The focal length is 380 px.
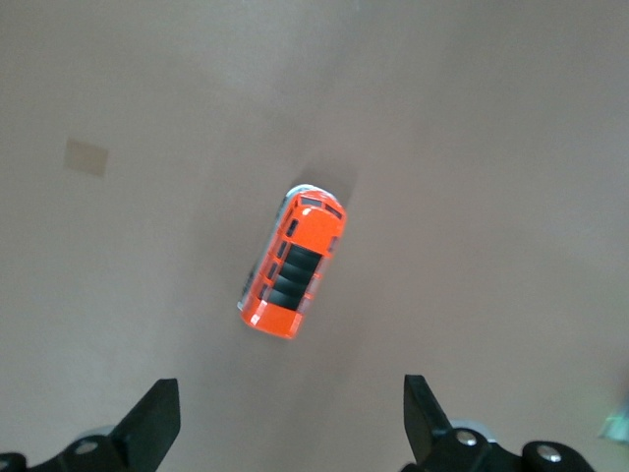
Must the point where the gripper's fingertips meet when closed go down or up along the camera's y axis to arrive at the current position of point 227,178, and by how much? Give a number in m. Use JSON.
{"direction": "up", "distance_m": 0.113}

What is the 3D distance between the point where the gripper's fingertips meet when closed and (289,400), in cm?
23.2

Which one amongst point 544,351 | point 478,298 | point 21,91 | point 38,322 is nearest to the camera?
point 21,91

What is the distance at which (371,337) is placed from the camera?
374 mm

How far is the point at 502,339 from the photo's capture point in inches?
15.89

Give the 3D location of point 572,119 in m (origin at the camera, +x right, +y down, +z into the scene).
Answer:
(0.241, -0.114, 0.357)

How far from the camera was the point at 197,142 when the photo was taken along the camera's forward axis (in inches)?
11.91

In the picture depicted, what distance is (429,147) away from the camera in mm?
338

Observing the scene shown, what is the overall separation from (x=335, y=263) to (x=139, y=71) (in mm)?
221

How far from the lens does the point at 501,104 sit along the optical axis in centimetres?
34.1

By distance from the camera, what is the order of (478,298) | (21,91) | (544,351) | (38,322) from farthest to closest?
1. (544,351)
2. (478,298)
3. (38,322)
4. (21,91)

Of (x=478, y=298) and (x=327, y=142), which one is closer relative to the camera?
(x=327, y=142)

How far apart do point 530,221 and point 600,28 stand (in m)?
0.181

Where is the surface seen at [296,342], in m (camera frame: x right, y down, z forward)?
(-0.020, 0.097, 0.361)

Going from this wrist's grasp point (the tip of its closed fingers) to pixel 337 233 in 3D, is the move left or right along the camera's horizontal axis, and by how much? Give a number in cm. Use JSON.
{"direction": "right", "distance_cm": 2.6}

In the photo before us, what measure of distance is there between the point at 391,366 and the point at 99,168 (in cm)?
32.0

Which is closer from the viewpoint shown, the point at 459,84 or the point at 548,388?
the point at 459,84

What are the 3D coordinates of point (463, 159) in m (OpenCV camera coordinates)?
(0.133, -0.074, 0.347)

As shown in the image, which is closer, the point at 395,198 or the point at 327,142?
the point at 327,142

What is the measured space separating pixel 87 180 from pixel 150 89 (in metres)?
0.086

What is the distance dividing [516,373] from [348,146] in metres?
0.313

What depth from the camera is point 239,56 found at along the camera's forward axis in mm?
293

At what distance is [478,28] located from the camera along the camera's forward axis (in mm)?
320

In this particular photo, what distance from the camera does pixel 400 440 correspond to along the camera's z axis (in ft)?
1.347

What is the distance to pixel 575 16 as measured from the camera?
33.3 cm

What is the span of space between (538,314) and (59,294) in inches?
18.08

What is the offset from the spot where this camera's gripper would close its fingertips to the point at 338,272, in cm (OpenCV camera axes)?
(3.0, -3.2, 18.8)
